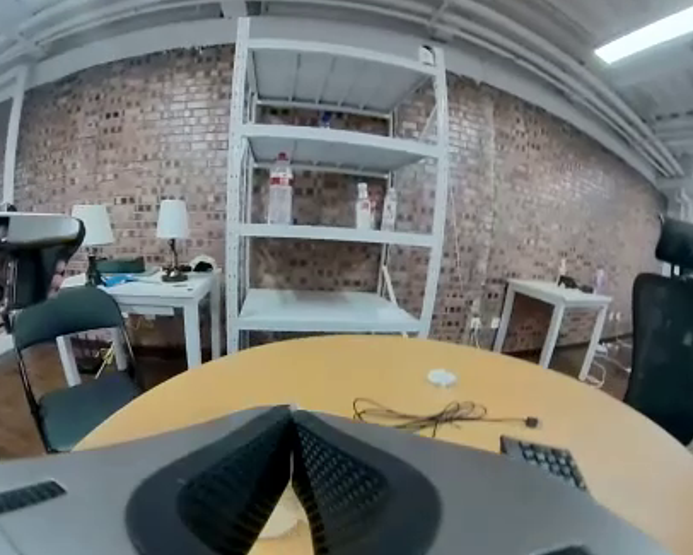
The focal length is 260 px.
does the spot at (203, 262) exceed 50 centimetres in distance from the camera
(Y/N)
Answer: Y
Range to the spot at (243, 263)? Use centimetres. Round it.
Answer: around 144 centimetres
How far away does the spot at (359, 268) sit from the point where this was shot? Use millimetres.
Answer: around 1752 millimetres
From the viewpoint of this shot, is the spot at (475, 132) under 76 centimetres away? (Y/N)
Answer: N
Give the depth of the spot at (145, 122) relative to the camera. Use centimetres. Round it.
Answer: around 126 centimetres
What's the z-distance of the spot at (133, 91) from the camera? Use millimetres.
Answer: around 1189 millimetres
